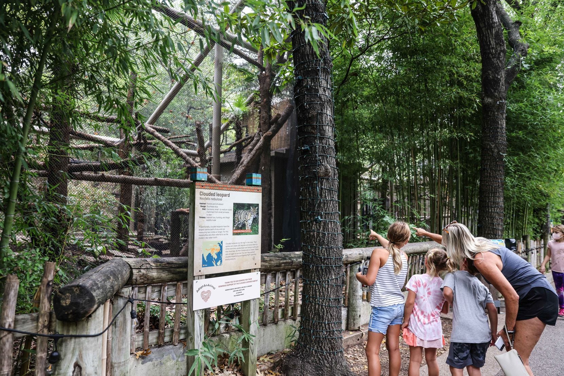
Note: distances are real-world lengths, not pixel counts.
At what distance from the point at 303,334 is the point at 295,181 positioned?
8.60ft

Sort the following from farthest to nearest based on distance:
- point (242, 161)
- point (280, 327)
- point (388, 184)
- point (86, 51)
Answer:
point (388, 184), point (242, 161), point (280, 327), point (86, 51)

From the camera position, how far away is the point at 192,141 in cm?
472

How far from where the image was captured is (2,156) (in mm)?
1890

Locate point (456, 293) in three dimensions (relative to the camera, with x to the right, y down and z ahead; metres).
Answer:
(1.17, 0.71, 2.41)

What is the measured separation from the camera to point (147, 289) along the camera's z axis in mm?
2395

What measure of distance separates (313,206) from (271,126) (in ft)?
7.28

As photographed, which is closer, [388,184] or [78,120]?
[78,120]

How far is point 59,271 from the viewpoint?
2127 mm

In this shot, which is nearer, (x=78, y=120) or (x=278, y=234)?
(x=78, y=120)

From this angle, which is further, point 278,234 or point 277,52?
point 278,234

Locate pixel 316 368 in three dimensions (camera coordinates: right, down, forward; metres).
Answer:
(0.25, 1.31, 2.61)

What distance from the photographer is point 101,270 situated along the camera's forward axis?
1.89 meters

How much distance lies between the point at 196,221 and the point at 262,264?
825mm

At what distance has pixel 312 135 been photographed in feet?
8.88

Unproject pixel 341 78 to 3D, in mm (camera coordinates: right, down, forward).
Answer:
(827, -1504, 4941)

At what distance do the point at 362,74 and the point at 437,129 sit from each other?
1296 millimetres

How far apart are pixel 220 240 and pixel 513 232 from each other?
613 cm

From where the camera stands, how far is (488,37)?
4.30 m

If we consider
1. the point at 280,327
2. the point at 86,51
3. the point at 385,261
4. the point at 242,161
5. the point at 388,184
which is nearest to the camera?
the point at 86,51

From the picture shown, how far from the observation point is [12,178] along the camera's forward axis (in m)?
1.72

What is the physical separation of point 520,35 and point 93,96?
5671 millimetres

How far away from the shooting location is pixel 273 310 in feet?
10.6
